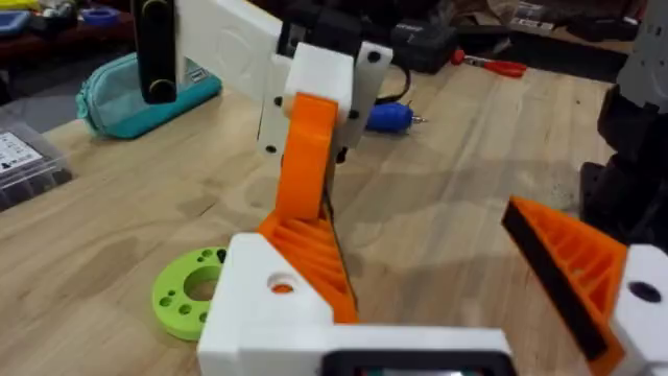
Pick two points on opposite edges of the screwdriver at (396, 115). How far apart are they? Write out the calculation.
Actual size ≈ 4.3 cm
Edge pixels: (396, 102), (396, 132)
Apparent size = 132 − 102 = 30 px
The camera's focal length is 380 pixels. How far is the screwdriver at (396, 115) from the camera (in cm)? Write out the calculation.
Distance = focal length × actual size / apparent size = 380 × 4.3 / 30 = 54.5 cm
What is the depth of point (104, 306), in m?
0.330
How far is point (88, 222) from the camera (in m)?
0.410
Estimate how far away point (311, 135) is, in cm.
16.0
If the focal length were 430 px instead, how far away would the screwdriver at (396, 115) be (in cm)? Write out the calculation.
Distance = focal length × actual size / apparent size = 430 × 4.3 / 30 = 61.6 cm
